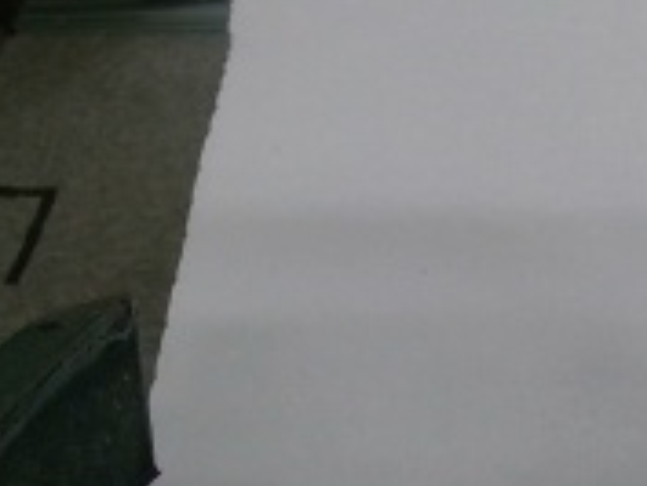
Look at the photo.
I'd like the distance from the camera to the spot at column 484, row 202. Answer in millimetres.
168 millimetres from the camera.
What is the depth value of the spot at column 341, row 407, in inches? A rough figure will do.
It's about 6 inches away.
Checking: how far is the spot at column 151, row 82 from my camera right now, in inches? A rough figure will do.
44 inches, roughly.
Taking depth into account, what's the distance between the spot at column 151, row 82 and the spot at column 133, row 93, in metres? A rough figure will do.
Estimated: 0.03 metres.
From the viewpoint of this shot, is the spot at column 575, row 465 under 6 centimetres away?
nope
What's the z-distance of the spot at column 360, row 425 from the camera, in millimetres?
139 millimetres from the camera.
